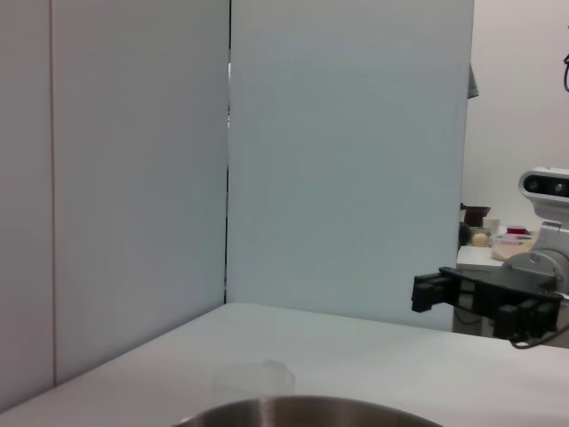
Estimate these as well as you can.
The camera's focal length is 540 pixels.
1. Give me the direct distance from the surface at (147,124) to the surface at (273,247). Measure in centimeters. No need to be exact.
33cm
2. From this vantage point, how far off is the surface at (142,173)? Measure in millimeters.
747mm
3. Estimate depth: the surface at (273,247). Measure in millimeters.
960mm
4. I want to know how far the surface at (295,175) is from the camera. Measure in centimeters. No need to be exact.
93cm
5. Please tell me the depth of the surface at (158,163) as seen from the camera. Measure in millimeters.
780mm
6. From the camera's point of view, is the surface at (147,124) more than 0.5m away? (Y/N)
Y
